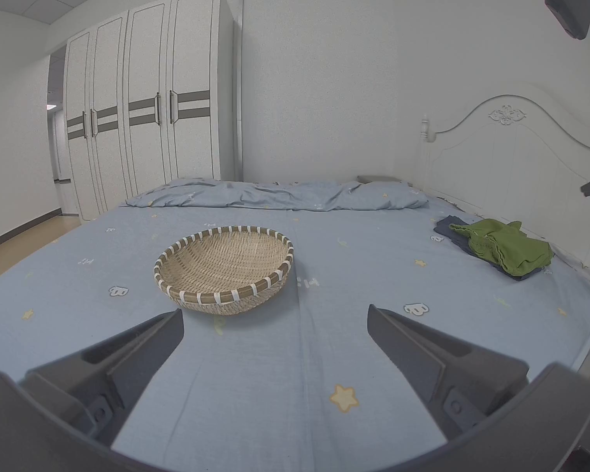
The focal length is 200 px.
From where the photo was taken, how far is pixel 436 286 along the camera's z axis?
420 mm

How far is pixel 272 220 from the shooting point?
0.762 meters

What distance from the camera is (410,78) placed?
1.309m

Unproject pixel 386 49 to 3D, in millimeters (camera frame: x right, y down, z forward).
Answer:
(952, -1772, 1386)

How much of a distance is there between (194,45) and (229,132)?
723mm

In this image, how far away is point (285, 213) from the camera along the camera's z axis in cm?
83.9

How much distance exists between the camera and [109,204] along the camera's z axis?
1.318 m

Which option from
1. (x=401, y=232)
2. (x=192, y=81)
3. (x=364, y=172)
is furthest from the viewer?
(x=364, y=172)

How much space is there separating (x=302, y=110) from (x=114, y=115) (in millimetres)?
1610

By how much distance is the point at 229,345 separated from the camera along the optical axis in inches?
11.06

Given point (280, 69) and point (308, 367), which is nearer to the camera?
point (308, 367)

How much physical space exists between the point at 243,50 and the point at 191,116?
0.906m

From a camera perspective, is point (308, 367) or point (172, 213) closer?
point (308, 367)

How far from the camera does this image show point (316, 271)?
0.477 m

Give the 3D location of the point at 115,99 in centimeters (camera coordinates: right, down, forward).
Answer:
(-136.2, -100.8, 95.9)

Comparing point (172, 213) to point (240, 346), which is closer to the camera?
point (240, 346)

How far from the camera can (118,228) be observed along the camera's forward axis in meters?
0.604

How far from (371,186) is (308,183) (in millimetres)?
351

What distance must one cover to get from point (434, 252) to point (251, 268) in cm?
54.6

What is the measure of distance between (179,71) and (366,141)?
1717mm

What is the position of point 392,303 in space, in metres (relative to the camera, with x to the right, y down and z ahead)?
(0.196, 0.137, 0.380)

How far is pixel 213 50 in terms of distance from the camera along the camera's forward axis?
3.084ft

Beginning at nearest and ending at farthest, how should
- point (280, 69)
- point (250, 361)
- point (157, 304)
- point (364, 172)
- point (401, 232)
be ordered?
1. point (250, 361)
2. point (157, 304)
3. point (401, 232)
4. point (280, 69)
5. point (364, 172)
